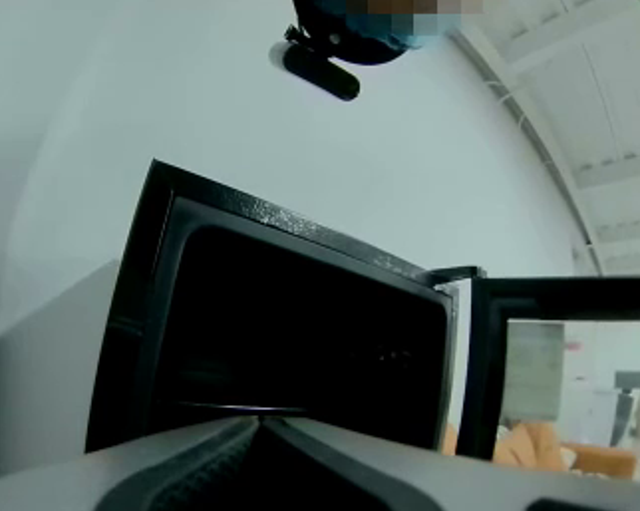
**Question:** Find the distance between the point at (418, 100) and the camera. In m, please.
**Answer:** 1.082

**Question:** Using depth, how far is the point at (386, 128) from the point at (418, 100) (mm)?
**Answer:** 311

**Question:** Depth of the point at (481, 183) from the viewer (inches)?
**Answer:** 51.4

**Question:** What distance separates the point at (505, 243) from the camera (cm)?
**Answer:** 139.6

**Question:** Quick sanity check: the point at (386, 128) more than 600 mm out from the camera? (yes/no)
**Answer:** yes

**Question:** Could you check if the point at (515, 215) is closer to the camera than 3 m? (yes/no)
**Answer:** yes

